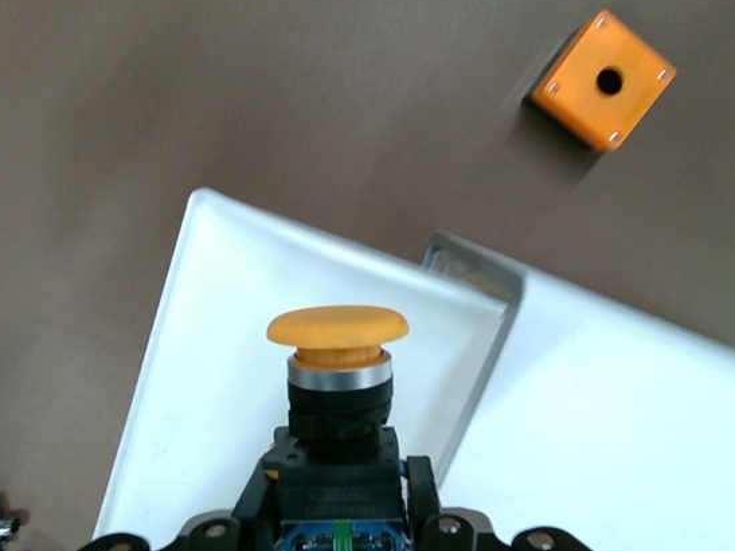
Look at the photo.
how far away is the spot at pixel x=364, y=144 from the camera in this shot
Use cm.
47.4 cm
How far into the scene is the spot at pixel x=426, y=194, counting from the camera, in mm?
481 mm
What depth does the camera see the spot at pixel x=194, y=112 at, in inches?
18.5 in
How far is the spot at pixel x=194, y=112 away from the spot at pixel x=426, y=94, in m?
0.207 m
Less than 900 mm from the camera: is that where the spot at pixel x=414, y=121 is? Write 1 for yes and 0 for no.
1
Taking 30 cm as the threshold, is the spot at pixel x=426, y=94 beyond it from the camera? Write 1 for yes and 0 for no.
1
